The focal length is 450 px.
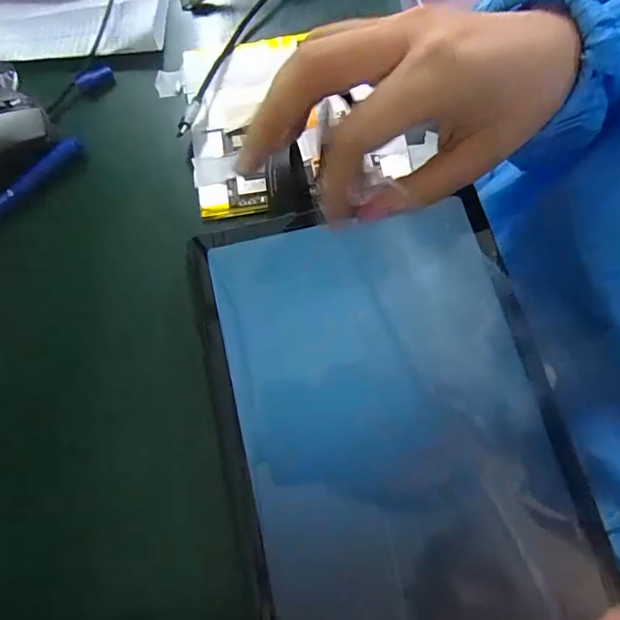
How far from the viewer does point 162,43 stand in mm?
311

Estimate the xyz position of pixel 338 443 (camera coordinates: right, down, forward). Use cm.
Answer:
(2.5, 12.4, 40.3)

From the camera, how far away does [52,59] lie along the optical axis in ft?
1.009

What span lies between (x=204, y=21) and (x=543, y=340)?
0.315m

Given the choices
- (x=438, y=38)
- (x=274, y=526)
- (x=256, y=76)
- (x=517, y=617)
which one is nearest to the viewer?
(x=438, y=38)

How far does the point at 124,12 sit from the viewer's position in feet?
1.033

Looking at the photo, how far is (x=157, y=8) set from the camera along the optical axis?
0.315 m

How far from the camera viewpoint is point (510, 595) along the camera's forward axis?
24.7cm

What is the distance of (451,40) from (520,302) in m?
0.173

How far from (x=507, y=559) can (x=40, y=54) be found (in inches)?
17.43

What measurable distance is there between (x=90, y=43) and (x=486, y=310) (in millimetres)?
327

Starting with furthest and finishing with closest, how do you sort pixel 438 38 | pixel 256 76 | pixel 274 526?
pixel 274 526 → pixel 256 76 → pixel 438 38

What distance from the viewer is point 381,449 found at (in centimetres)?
39.6

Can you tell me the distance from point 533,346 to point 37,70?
376mm

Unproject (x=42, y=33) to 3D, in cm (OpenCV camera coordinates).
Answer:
(-18.7, -19.1, 31.9)

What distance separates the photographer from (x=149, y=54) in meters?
0.311

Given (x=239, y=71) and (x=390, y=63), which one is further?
(x=239, y=71)

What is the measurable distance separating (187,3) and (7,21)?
130mm

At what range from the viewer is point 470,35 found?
0.546 ft

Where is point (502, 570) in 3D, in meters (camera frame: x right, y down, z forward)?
(0.113, 0.155, 0.261)

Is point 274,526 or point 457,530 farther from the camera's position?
point 274,526

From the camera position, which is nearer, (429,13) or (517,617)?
(429,13)

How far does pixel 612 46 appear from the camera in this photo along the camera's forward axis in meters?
0.193
